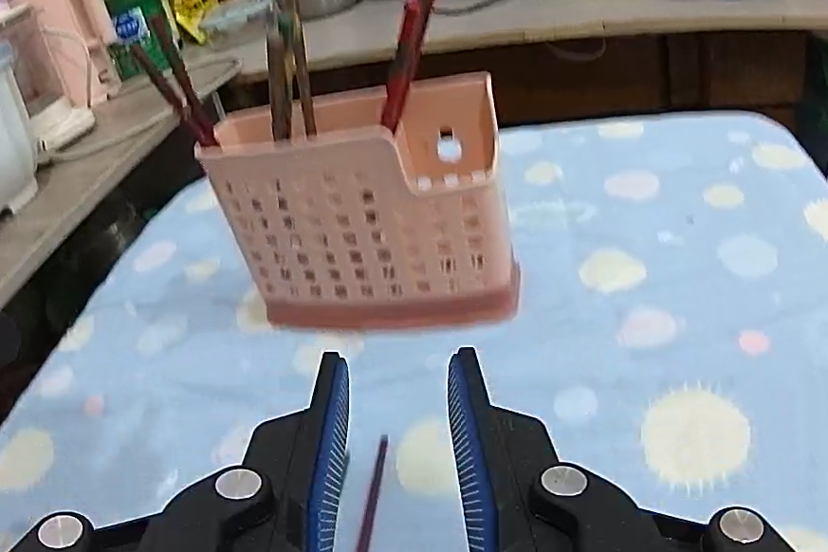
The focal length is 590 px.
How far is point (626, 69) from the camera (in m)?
0.89
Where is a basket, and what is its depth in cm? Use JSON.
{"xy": [358, 225], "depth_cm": 35.5}
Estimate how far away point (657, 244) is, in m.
0.40
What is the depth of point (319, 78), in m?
0.98
